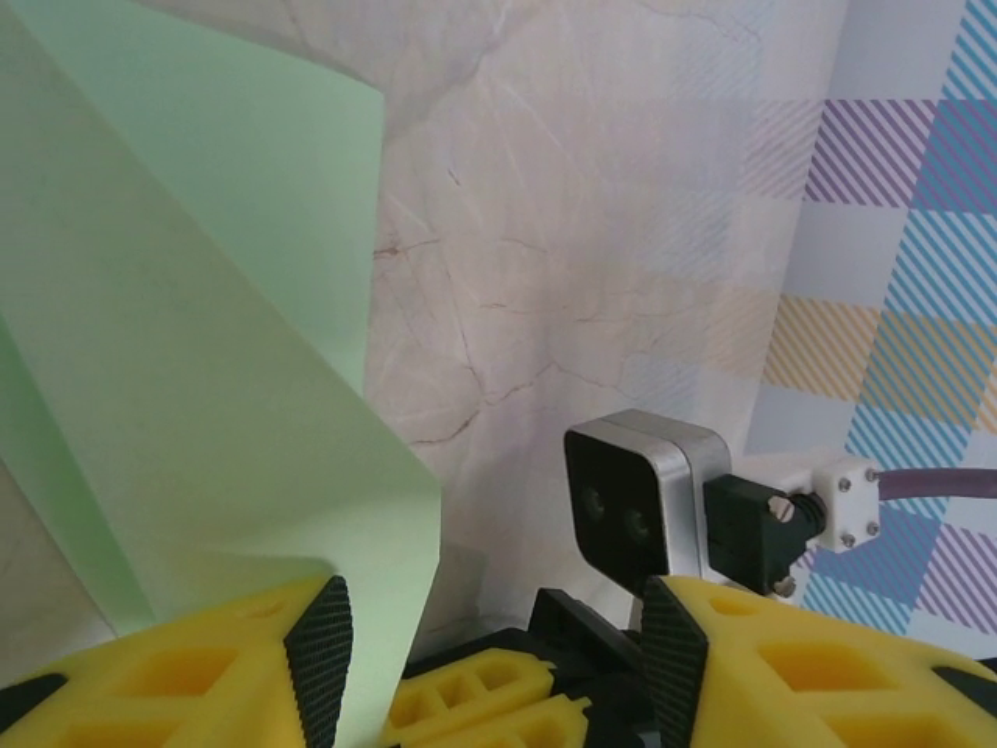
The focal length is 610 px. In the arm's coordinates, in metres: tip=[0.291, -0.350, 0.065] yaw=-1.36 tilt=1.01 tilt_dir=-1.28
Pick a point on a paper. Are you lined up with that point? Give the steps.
Paper: at (237, 468)
Spot straight below the gripper: (370, 551)
Gap right in the image ~ -0.020 m
Gap up in the image ~ 0.025 m
Image right, in the arm's axes = (cos(yaw), sin(yaw)) = (cos(-1.36), sin(-1.36)) = (0.209, -0.978)
Image up, in the arm's axes = (-sin(yaw), cos(yaw)) = (0.978, 0.209)
Move = gap right * image right + gap up * image up = -0.020 * (0.209, -0.978) + 0.025 * (0.978, 0.209) = (0.020, 0.025) m
Goal = tip + move = (0.291, -0.350) + (0.020, 0.025) = (0.311, -0.325) m
Length of the move = sqrt(0.020**2 + 0.025**2) = 0.032 m
Lined up (within 0.02 m)? 0.032 >= 0.02, so no
